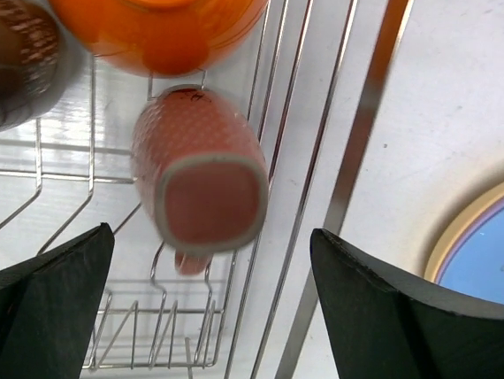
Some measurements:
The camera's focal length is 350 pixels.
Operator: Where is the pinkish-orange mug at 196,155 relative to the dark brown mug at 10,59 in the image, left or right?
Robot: right
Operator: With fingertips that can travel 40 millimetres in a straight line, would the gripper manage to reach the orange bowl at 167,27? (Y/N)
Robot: N
